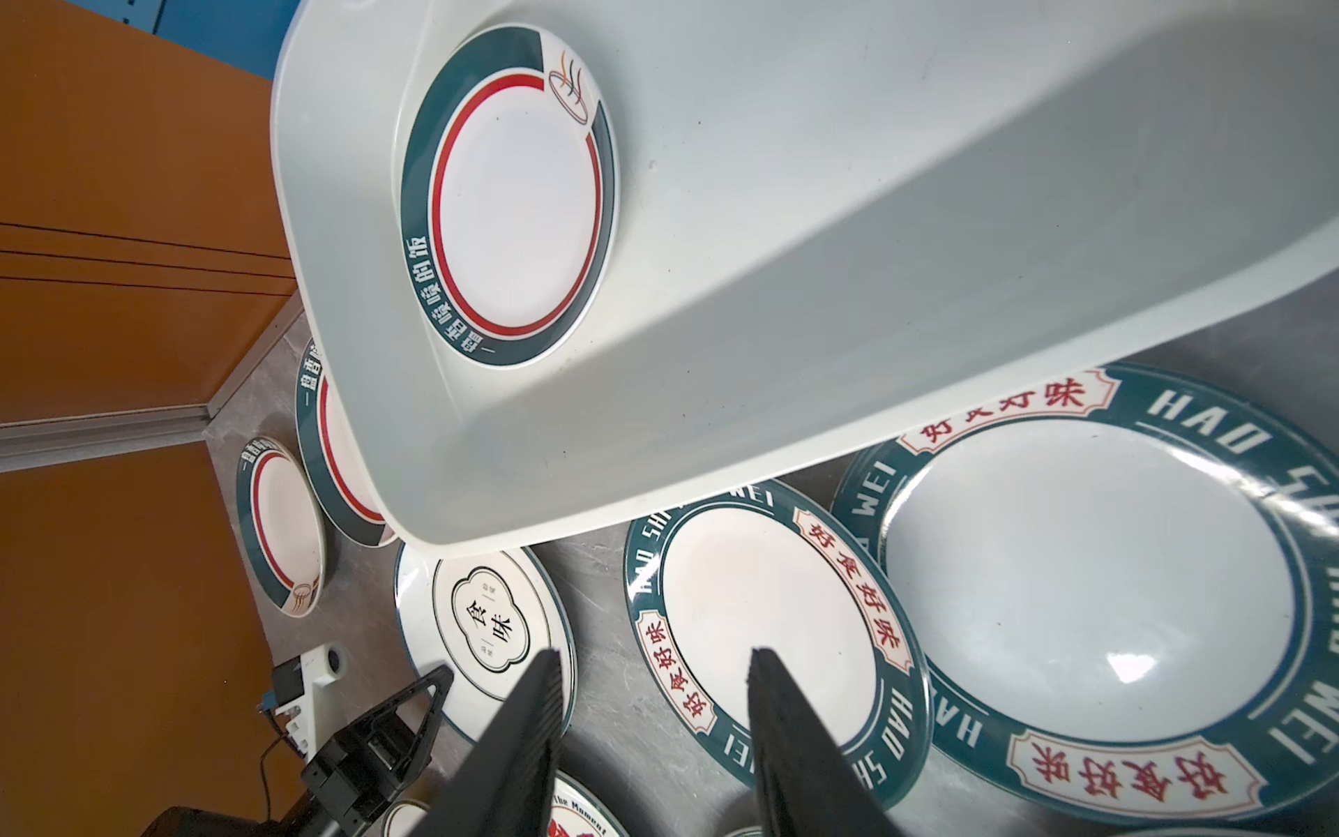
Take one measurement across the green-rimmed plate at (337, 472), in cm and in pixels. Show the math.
True size ≈ 17.6 cm
Edges: (297, 376), (367, 545)
Apparent size = √((367 − 297)² + (545 − 376)²) = 183 px
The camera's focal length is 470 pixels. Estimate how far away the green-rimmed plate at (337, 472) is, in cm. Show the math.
Depth = focal length × true size / apparent size = 470 × 17.6 / 183 = 45.2 cm
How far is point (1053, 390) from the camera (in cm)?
19.0
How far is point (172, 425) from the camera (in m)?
0.68
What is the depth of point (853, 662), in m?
0.23
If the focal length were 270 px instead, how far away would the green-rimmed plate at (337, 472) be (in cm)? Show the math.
Depth = focal length × true size / apparent size = 270 × 17.6 / 183 = 26.0 cm
